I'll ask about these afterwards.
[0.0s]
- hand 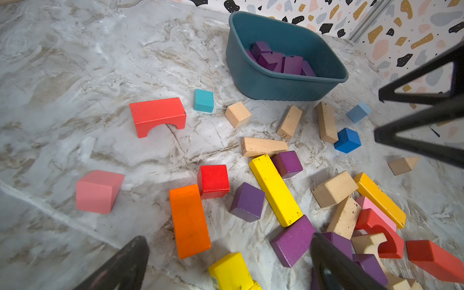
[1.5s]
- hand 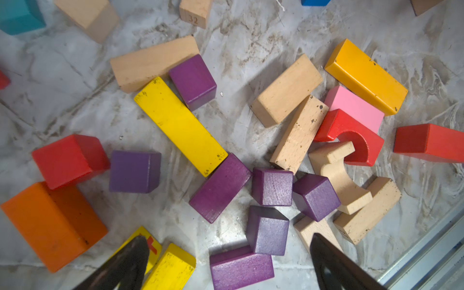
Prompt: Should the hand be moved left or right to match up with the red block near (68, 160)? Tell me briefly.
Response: Left, no doubt.

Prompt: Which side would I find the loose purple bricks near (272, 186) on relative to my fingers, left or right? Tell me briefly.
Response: It's right for the loose purple bricks near (272, 186).

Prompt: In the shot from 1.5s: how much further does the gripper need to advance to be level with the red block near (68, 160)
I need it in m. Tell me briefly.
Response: Around 0.039 m forward.

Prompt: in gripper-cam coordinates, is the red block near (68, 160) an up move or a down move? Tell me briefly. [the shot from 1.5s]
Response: Move the hand up.

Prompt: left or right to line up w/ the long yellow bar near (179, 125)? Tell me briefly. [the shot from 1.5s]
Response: Going by the photo, left.

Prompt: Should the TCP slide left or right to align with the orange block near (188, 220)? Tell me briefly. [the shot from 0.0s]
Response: For the orange block near (188, 220), it's left.

